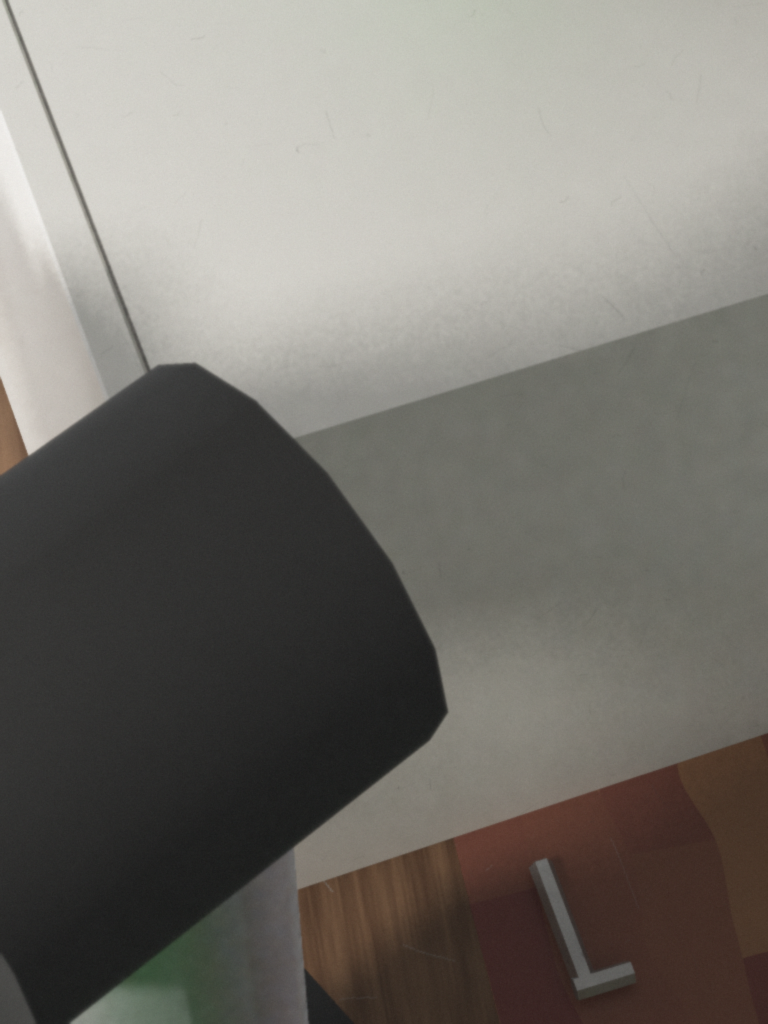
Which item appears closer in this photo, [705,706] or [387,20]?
[387,20]

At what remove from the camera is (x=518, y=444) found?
882 millimetres

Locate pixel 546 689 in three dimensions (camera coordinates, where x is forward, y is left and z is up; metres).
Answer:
(1.035, -0.056, -0.061)

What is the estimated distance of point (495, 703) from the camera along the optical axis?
40.56 inches

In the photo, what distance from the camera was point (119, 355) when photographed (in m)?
0.848

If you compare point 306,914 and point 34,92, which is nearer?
point 34,92

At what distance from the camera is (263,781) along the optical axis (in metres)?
0.628

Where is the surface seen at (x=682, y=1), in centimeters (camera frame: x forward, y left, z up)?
(91.4, -9.1, 15.6)

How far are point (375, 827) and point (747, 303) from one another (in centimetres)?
30.3

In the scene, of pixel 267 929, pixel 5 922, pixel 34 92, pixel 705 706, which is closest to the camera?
pixel 5 922

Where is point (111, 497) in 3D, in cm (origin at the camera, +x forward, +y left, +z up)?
(63.0, 5.7, 0.3)

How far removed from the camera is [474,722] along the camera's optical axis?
3.404 feet

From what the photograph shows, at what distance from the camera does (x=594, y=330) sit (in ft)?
2.798

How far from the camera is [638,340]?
2.808 feet

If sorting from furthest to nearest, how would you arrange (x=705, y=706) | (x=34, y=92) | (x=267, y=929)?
(x=705, y=706) > (x=34, y=92) > (x=267, y=929)

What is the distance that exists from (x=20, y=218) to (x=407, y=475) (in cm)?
15.2

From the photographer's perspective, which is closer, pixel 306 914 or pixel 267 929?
pixel 267 929

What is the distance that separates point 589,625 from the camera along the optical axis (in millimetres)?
1004

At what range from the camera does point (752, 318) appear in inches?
34.19

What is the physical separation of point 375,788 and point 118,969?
0.427m

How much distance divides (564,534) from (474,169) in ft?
0.417

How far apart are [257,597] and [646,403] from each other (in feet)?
0.949

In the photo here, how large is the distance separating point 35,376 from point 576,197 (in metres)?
0.252
